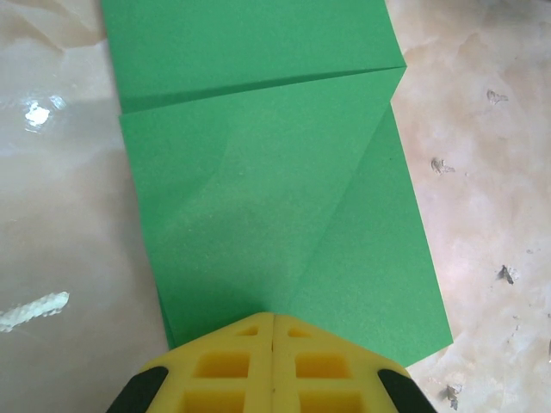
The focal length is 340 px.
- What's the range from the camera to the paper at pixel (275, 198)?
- 10.1 cm
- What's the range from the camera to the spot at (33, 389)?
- 7.4 cm
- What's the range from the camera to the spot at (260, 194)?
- 9.9 cm
